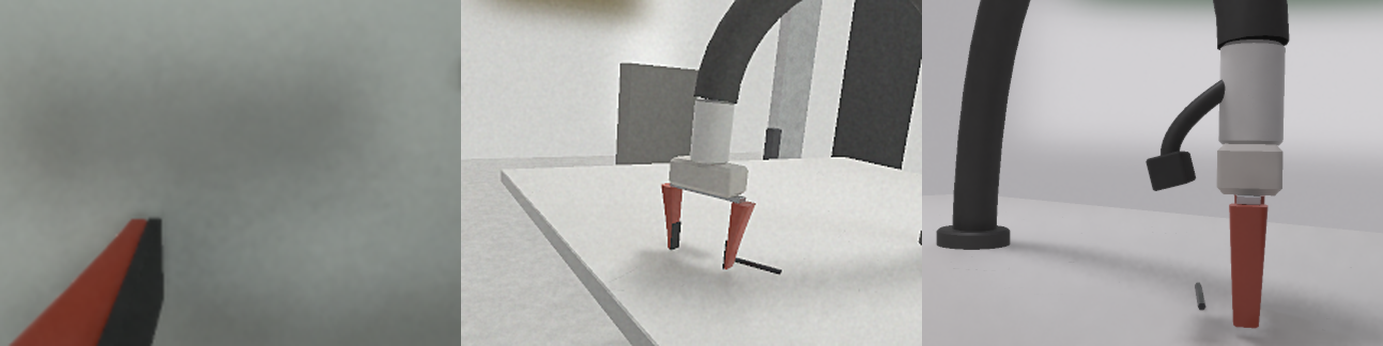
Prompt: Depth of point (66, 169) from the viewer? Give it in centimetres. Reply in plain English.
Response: The depth is 10.6 centimeters.

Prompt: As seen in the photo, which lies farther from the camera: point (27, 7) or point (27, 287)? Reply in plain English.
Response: My answer is point (27, 287).

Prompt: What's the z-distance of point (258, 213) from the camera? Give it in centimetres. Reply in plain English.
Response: Close to 10.9 centimeters.

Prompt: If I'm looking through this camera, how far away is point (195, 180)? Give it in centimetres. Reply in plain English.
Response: I'd estimate 10.7 centimeters.

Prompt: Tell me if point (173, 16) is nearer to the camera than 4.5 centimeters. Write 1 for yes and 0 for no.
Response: 0

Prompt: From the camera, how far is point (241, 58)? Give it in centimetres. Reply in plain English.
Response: Depth: 9.7 centimeters.

